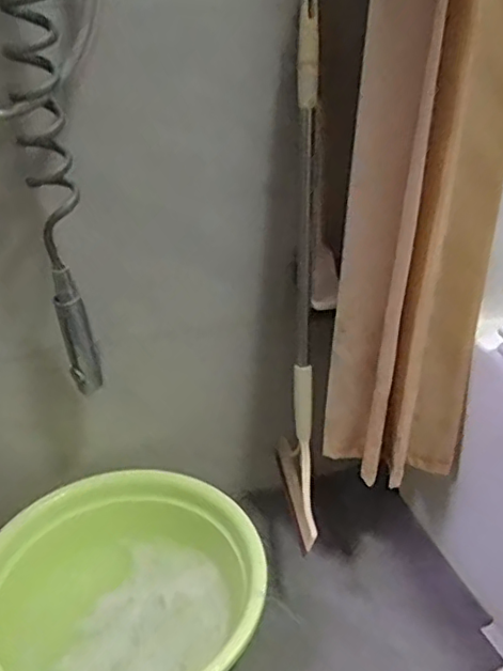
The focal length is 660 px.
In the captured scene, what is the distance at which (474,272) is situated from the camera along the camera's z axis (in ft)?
2.440

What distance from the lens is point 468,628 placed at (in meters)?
0.886

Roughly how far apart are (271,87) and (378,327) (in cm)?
30.8

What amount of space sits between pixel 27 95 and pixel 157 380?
16.99 inches

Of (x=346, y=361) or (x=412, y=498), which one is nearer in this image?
(x=346, y=361)

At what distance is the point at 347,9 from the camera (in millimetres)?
702

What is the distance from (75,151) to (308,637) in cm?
69.6

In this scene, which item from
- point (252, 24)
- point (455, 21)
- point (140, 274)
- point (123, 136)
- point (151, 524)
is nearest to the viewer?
point (455, 21)

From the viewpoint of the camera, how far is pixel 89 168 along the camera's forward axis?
83.0 centimetres

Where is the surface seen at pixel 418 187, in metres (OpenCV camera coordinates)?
(0.179, -0.159, 0.707)

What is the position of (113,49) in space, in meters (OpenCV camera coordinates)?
(-0.155, -0.321, 0.754)

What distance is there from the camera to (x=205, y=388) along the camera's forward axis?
98.2 centimetres

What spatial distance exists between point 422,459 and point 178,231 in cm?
44.6

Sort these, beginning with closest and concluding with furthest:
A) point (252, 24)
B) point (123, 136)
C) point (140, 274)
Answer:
point (252, 24)
point (123, 136)
point (140, 274)

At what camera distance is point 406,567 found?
964mm

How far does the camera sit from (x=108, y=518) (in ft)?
3.358

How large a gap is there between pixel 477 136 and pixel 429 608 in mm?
636

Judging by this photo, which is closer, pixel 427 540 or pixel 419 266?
pixel 419 266

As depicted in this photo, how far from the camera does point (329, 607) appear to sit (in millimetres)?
903

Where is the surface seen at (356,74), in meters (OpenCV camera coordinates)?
(0.112, -0.279, 0.709)

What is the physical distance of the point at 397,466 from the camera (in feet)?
2.762

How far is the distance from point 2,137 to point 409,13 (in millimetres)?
439
